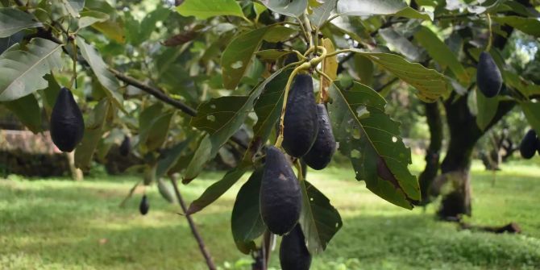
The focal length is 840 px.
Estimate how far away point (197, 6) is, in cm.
141.7
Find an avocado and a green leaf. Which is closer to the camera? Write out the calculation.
Avocado: pixel (279, 193), depth ≈ 110.3 cm
Green leaf: pixel (373, 143), depth ≈ 131.5 cm
Depths: 110.3 < 131.5
Answer: avocado
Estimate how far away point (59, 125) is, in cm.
140.6
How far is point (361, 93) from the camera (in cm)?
131.7
